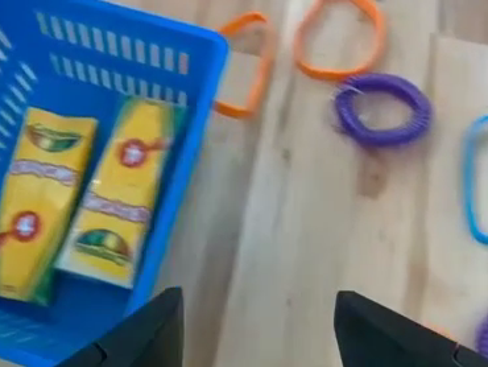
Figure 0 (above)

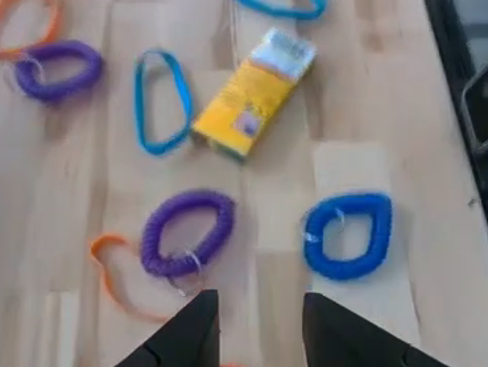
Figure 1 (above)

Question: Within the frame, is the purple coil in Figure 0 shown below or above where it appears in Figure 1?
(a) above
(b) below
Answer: a

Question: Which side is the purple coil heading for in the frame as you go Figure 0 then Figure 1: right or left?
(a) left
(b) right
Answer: a

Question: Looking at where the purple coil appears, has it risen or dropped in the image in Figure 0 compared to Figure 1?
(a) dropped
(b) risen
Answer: b

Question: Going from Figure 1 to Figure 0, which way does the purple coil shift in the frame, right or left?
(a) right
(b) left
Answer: a

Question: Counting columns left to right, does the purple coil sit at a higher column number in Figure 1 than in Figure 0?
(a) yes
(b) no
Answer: b

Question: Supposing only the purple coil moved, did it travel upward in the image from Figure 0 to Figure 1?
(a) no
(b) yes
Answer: a

